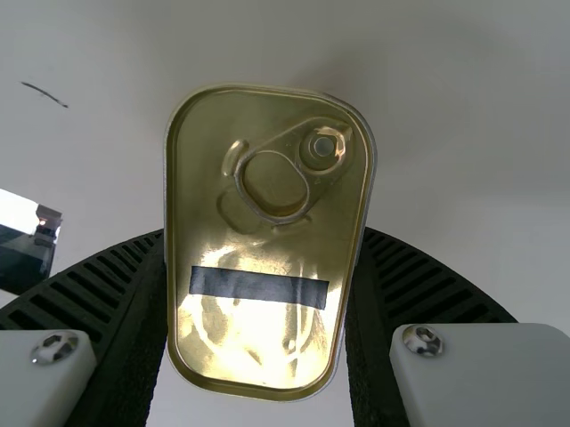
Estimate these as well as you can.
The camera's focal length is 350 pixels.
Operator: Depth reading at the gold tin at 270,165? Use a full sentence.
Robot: Along the camera's viewing axis, the gold tin at 270,165 is 90 mm out.
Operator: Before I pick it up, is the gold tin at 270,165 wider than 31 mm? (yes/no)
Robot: yes
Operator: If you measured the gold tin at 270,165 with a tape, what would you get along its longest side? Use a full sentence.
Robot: The longest measurement of the gold tin at 270,165 is around 87 mm.
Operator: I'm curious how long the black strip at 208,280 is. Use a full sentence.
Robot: Lengthwise, the black strip at 208,280 comes in at around 38 mm.
